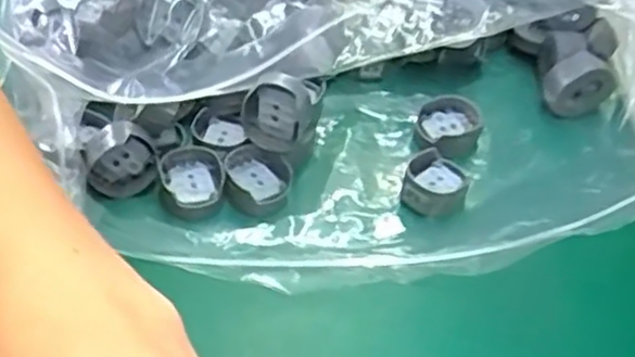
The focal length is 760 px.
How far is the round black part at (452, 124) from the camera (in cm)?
33.4
